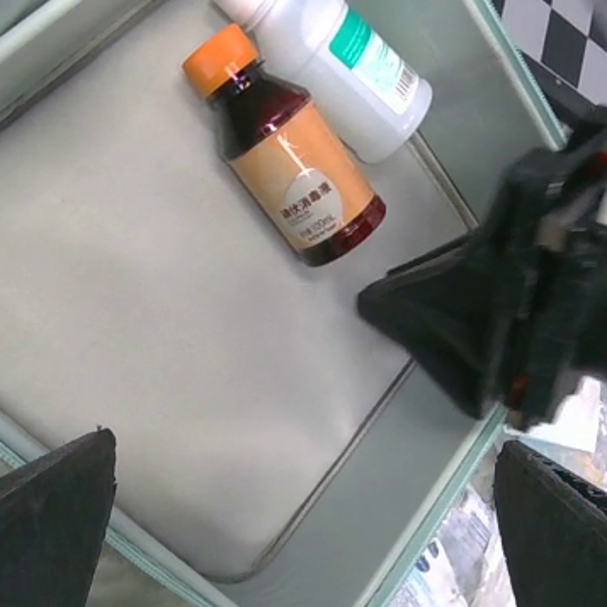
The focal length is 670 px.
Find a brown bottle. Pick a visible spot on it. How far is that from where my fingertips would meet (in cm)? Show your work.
Where the fingertips would meet: at (302, 450), depth ≈ 14.9 cm
Brown bottle: at (281, 147), depth ≈ 27.1 cm
Forward = object depth - fingertip depth = 27.1 - 14.9 = 12.2 cm
Right of the fingertips ≈ -1.4 cm
Down from the fingertips ≈ -10.9 cm
Total distance = sqrt(forward^2 + right^2 + down^2) = sqrt(12.2^2 + (-1.4)^2 + (-10.9)^2) = 16.4 cm
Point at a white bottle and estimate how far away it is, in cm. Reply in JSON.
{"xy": [318, 45], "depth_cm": 28.2}
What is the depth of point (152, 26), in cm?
27.8
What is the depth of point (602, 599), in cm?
8.9
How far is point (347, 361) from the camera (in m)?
0.335
